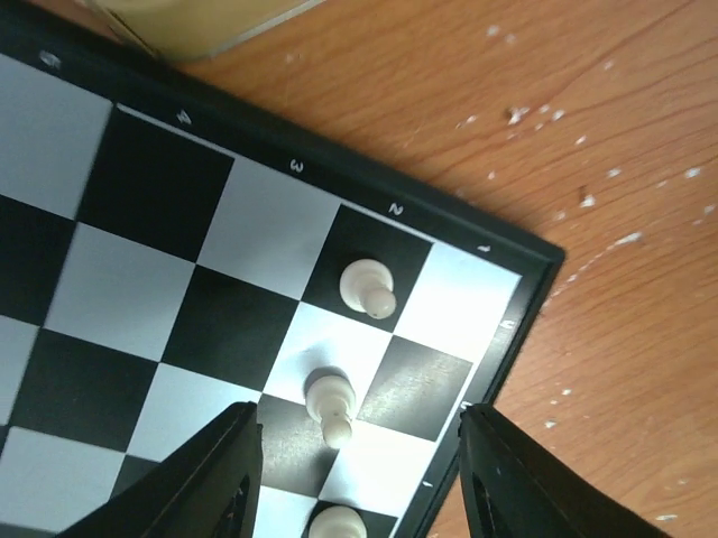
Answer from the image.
[request] What is the full left/right, up/down, forward/back move of the jaws toward the white pawn at pixel (367,280)?
[reply] right 0.2 cm; up 1.7 cm; forward 4.0 cm
[request] Work out how far the gripper fingertips are from the chessboard at pixel (183,230).
[1] 10.9 cm
[2] 7.2 cm
[reply] [2] 7.2 cm
